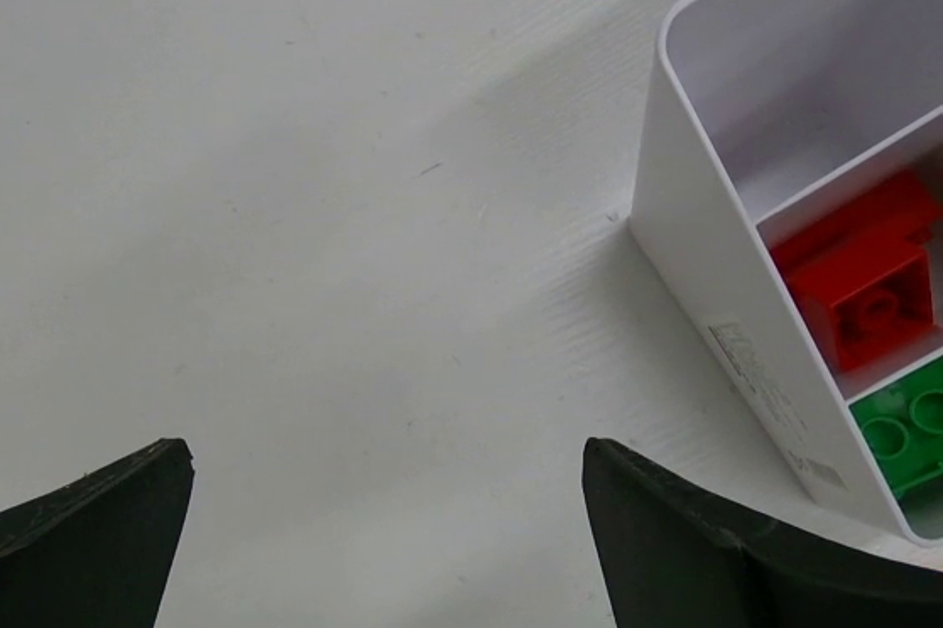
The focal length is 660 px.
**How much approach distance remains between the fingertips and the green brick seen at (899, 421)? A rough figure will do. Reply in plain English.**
The remaining forward travel before the fingers are even with the green brick seen at (899, 421) is 3 cm.

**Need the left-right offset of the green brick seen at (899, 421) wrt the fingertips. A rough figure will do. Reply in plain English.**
The side offset from the fingertips to the green brick seen at (899, 421) works out to 16 cm right.

